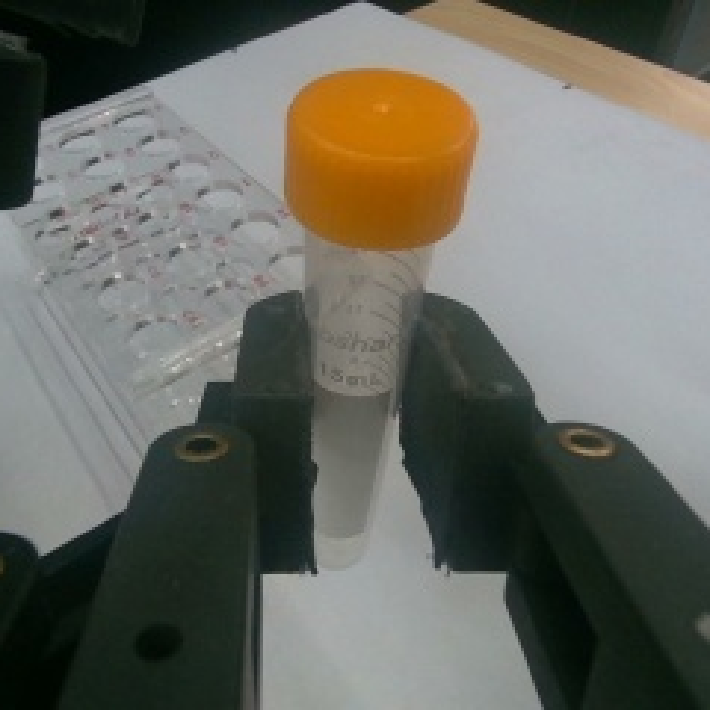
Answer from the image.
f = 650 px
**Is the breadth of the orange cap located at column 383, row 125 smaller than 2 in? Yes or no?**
yes

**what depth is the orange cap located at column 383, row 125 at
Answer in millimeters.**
Close to 60 mm.

